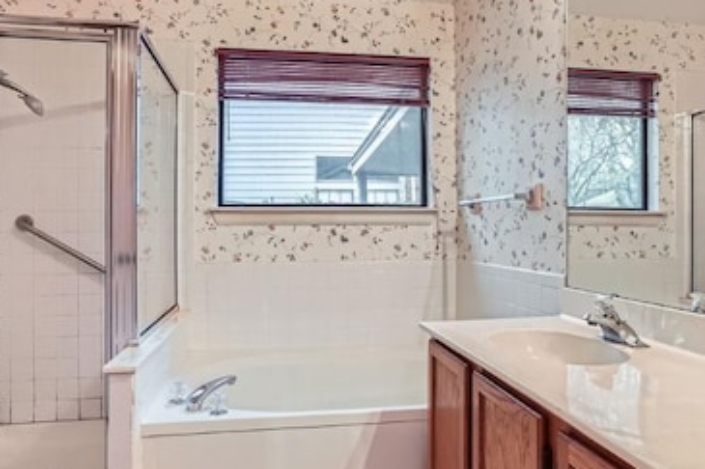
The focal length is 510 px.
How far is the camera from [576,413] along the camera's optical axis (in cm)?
90

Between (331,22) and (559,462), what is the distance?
2374 millimetres

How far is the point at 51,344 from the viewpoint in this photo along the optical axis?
2.52 metres

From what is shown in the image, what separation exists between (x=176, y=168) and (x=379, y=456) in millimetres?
1597

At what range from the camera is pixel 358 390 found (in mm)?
2432

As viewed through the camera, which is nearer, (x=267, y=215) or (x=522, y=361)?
(x=522, y=361)

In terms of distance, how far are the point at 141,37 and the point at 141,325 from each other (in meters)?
1.08

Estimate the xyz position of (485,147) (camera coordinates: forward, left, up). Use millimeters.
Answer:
(2447, -642, 419)

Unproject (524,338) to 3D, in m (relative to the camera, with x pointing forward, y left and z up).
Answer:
(1.59, -0.54, -0.33)

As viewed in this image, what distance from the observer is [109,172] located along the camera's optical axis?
1781mm

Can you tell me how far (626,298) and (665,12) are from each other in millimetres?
841

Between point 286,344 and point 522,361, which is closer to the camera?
point 522,361

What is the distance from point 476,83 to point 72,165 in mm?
2068

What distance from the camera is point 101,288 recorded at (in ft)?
8.40

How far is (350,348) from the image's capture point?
269cm

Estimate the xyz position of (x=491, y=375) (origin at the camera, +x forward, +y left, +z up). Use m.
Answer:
(1.26, -0.34, -0.35)

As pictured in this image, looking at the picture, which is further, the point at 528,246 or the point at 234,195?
the point at 234,195

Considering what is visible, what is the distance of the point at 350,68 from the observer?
2710 millimetres

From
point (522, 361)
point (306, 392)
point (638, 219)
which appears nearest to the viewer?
point (522, 361)

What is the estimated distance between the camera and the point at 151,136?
2010 mm

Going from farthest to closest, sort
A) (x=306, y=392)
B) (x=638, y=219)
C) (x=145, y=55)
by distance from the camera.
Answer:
(x=306, y=392), (x=145, y=55), (x=638, y=219)

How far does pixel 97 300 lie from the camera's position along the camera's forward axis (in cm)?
255

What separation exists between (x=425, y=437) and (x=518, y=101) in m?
1.40
